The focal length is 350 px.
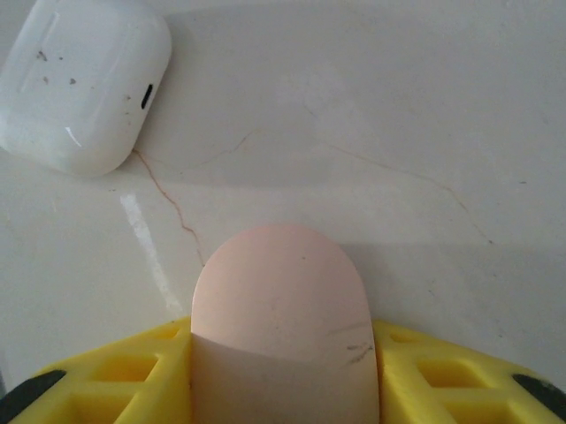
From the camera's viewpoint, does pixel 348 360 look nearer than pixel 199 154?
Yes

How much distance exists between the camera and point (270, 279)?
76mm

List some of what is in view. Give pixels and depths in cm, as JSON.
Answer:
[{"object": "white charging case", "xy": [84, 84], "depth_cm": 10.0}, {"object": "pale pink charging case", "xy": [279, 318], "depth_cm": 7.2}]

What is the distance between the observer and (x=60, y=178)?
0.12 meters

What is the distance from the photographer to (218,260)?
0.263ft

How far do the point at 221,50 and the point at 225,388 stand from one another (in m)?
0.10

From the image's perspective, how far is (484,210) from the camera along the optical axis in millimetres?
97

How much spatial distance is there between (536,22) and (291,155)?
86 millimetres

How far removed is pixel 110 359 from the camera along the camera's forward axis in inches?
2.72

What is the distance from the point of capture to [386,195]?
0.333 feet

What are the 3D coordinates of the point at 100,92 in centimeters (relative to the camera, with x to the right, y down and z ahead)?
(-5.3, -3.5, 10.1)

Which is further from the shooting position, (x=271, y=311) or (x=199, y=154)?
(x=199, y=154)

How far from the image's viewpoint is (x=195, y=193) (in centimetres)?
10.9

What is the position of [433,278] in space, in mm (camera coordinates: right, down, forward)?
(42, 18, 95)

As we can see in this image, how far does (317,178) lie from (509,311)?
63 millimetres

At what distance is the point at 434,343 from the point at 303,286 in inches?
1.25

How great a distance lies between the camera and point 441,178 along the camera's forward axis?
100 mm

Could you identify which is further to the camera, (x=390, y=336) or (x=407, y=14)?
(x=407, y=14)
